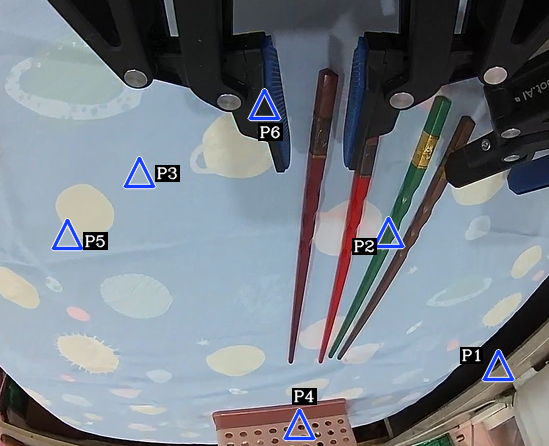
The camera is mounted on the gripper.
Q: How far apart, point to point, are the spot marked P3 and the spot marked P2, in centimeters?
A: Around 14 centimeters
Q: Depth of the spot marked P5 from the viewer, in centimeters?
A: Around 15 centimeters
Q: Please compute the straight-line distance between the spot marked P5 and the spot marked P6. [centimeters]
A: Around 14 centimeters
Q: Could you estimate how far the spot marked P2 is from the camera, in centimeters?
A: Around 18 centimeters
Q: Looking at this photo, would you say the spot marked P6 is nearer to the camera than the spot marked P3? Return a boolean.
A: True
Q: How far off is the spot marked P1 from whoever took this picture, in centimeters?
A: Around 33 centimeters
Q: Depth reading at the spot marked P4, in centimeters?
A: Around 34 centimeters
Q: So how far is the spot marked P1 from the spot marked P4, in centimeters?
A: Around 30 centimeters
